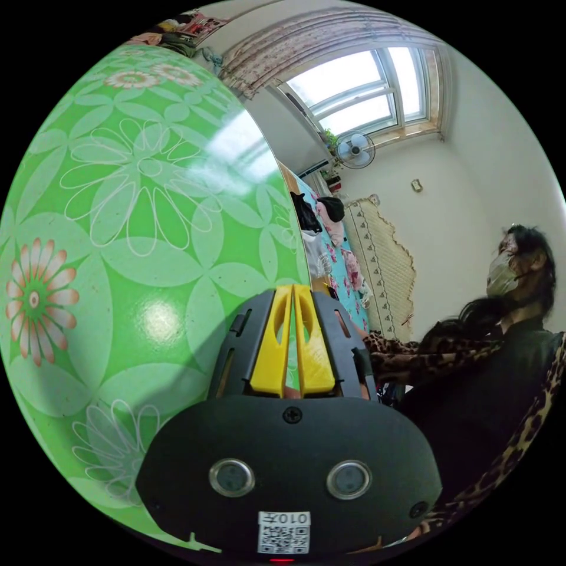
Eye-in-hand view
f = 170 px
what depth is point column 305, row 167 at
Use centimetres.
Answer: 211.7 centimetres.
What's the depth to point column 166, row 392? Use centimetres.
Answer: 11.1 centimetres.
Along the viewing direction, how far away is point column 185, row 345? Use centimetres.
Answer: 14.2 centimetres.
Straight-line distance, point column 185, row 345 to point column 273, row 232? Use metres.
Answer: 0.251 metres.
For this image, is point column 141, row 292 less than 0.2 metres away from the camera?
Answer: Yes.
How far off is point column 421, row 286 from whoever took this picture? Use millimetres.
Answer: 1859 millimetres.
